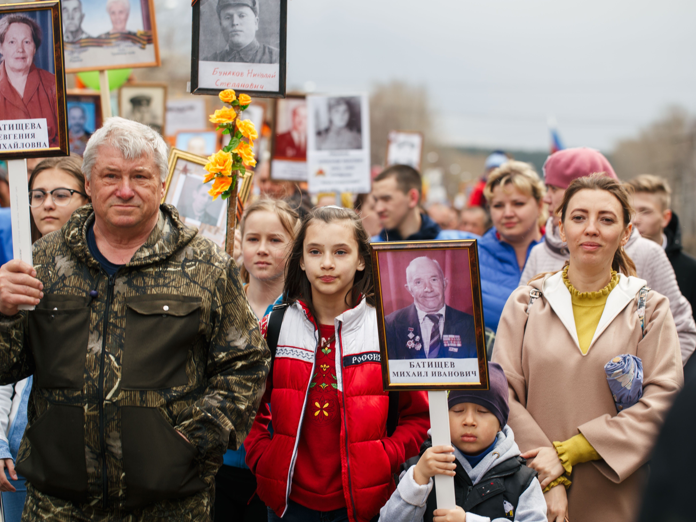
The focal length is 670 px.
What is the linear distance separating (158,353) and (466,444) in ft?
4.21

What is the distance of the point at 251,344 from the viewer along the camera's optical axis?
8.81 feet

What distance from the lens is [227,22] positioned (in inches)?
141

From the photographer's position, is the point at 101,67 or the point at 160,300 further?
the point at 101,67

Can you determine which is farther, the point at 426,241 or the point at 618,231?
the point at 618,231

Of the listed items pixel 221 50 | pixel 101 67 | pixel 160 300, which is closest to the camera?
pixel 160 300

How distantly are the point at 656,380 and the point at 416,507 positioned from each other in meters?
1.14

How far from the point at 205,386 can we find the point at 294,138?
17.2 feet

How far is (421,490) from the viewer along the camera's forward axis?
2.55 m

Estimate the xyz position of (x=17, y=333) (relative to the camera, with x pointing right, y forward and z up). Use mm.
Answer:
(-1232, 2526, -271)

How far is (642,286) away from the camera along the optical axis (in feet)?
9.88

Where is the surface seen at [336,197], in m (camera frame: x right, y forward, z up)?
(-0.13, 7.25, 0.69)

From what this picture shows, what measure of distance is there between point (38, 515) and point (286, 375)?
1094mm

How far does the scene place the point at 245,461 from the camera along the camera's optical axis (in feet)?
10.6

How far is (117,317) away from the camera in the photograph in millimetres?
2504

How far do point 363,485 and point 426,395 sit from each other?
1.77 ft

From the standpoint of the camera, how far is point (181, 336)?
8.28 feet

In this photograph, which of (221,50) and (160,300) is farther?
(221,50)

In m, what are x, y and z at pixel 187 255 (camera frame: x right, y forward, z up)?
(-0.63, 2.65, 0.02)

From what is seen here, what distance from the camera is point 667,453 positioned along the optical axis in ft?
3.27

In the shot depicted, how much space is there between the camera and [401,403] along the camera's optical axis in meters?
3.12

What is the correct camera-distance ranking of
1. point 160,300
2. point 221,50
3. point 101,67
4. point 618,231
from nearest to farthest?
point 160,300 < point 618,231 < point 221,50 < point 101,67
